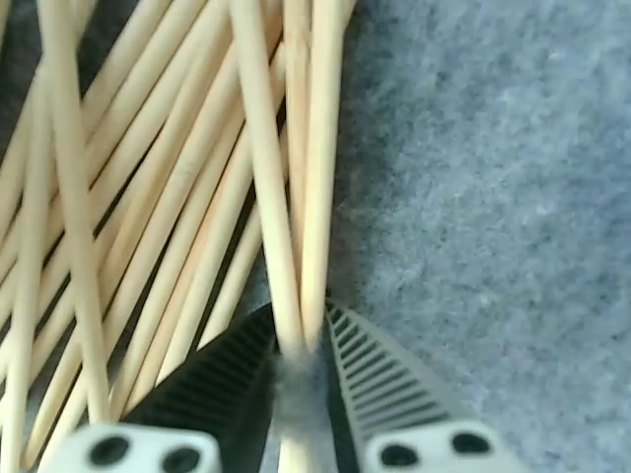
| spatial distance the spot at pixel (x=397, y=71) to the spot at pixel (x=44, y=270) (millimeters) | 102 |
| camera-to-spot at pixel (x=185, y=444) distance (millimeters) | 74 |
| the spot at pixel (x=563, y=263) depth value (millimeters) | 112 |
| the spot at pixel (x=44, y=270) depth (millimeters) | 118 |
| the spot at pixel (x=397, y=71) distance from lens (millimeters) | 99 |
